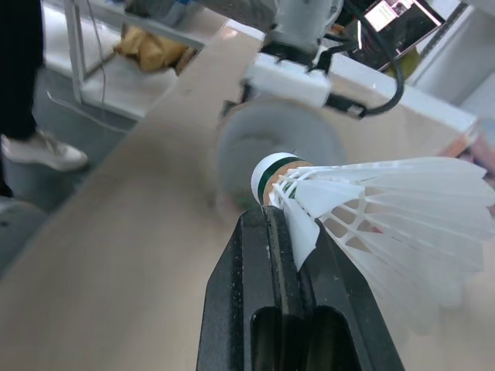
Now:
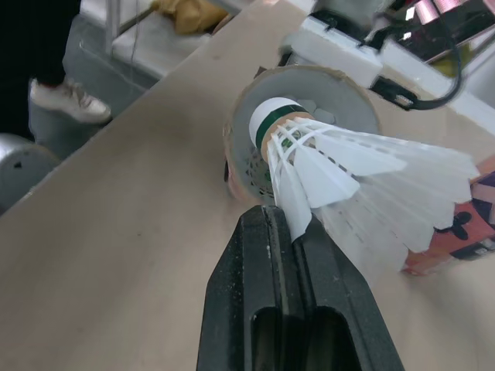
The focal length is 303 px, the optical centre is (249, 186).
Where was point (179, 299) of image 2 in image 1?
[187, 324]
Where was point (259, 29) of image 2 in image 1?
[222, 62]
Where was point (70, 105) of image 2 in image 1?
[46, 156]
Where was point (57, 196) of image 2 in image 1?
[57, 246]
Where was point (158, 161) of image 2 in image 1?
[147, 198]
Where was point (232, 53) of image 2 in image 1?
[201, 88]
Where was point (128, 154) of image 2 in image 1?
[118, 195]
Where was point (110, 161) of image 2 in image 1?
[103, 204]
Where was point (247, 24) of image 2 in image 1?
[211, 59]
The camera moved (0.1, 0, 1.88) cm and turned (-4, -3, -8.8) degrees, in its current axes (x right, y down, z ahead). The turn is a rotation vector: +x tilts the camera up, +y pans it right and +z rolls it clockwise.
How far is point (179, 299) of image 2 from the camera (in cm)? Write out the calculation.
In image 1: (187, 324)
Lens distortion: small
With the camera's turn undone = (187, 324) rotated by (4, 3, 8.8) degrees = (187, 289)
Disparity in y = 289 - 299 = -10 px
Pixels from centre = 289 - 186 = 103 px
Depth = (focal length * move down - pixels from centre * move ahead) / disparity = (303 * 0 - 103 * 1.88) / (-10) = (0 - 193.64) / (-10) = -193.64 / (-10) = 19.4 cm
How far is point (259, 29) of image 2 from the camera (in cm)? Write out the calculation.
In image 1: (222, 62)
Lens distortion: small
With the camera's turn undone = (222, 62) rotated by (4, 3, 8.8) degrees = (259, 35)
Disparity in y = 35 - 29 = 6 px, too small to triangulate
Depth by eye ~ 40.9 cm
